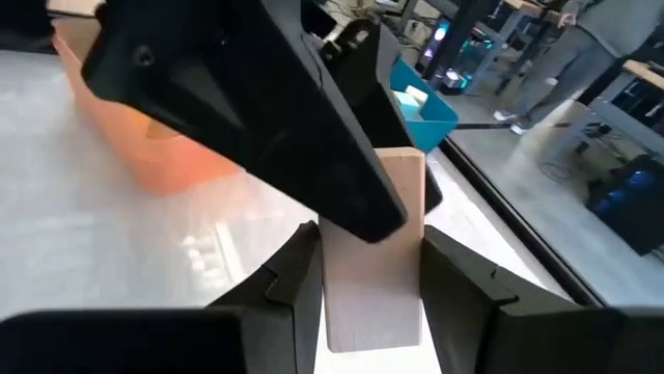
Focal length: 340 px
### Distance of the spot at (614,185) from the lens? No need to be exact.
2.4 m

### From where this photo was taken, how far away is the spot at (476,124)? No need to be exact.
2.7 m

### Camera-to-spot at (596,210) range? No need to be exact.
2.5 m

